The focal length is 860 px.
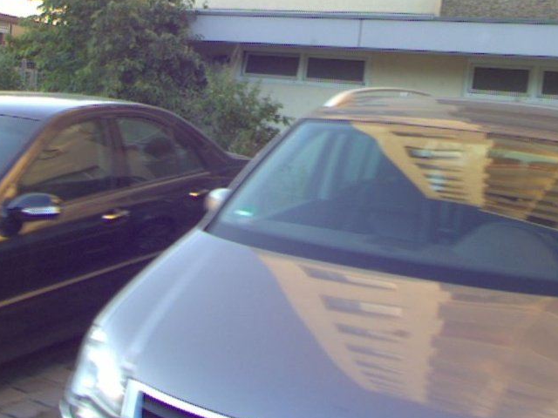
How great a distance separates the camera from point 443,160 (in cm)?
362

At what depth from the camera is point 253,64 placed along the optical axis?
47.8ft

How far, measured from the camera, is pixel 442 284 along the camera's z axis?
296 centimetres

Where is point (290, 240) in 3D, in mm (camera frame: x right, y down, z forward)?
(41, 118, 3463)

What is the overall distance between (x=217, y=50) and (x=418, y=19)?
3801 mm

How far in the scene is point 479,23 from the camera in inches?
463

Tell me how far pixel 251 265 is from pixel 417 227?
60.2 inches

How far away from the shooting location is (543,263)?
10.4 feet

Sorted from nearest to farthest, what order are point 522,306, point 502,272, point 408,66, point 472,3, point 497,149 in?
1. point 522,306
2. point 502,272
3. point 497,149
4. point 472,3
5. point 408,66

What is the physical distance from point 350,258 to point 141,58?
11284 mm

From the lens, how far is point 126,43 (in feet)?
44.9

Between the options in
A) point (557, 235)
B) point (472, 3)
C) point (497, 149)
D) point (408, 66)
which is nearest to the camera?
point (497, 149)

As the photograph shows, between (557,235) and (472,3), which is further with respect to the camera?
(472,3)

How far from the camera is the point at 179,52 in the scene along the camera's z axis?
13.5 metres

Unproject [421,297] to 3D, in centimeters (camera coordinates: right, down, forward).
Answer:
(45, 27, 283)

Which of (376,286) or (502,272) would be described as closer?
(376,286)

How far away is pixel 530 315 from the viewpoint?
2.66 m

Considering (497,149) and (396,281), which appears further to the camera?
(497,149)

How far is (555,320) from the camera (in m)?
2.64

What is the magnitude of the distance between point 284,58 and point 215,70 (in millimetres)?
1279

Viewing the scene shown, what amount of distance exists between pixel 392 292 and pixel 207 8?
487 inches

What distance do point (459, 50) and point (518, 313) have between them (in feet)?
31.9

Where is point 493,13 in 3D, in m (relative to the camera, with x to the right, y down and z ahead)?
(2.93, -2.61, 12.00)
